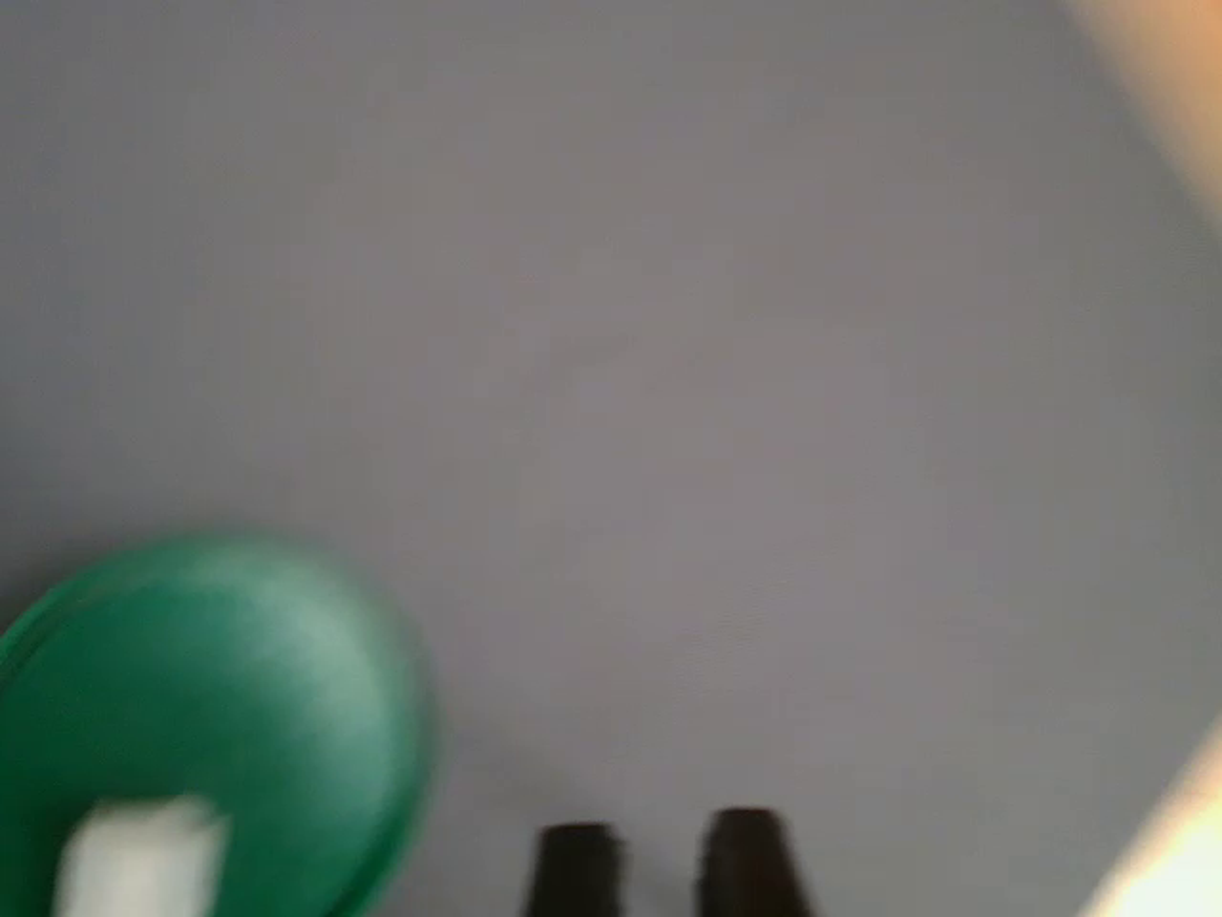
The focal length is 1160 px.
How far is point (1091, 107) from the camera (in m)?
0.281
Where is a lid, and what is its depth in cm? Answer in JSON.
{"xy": [231, 669], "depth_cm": 22.5}
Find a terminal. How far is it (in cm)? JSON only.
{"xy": [134, 858], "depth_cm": 20.3}
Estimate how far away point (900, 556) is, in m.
0.276
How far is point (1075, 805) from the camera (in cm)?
29.4
